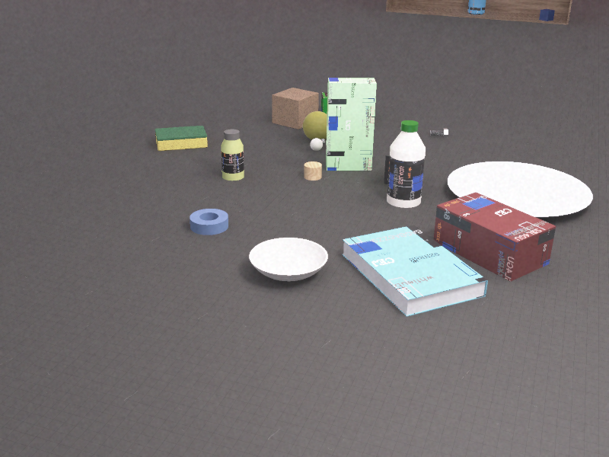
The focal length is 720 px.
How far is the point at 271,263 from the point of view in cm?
111.4

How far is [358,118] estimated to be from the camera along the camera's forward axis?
1.425m

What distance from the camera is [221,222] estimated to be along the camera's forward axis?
120.9 cm

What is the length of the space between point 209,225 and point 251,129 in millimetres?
557

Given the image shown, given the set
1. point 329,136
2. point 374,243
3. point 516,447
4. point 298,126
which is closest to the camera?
point 516,447

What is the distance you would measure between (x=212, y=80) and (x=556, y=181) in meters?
1.083

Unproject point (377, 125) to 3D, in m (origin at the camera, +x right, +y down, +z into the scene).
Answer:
(0.176, -0.249, 1.743)

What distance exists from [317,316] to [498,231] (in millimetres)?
309

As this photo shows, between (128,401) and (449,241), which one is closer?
(128,401)

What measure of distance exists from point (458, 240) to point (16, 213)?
30.14 inches

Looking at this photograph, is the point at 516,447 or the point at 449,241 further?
the point at 449,241

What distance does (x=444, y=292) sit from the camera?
1006 millimetres

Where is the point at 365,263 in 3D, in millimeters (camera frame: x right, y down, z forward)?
(91, 52, 1084)

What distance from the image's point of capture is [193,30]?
274.3 centimetres

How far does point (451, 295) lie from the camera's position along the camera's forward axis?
3.331ft

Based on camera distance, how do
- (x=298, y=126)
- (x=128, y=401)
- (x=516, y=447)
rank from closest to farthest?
(x=516, y=447)
(x=128, y=401)
(x=298, y=126)

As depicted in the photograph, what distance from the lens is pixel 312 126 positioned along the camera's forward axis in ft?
5.231

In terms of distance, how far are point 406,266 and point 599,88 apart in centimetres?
130.1

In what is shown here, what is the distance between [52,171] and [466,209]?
0.827m

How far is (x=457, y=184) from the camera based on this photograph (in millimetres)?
1375

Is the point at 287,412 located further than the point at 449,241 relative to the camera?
No

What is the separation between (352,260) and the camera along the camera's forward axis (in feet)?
3.685

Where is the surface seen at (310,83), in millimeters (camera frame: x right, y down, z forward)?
(19, -418, 2081)
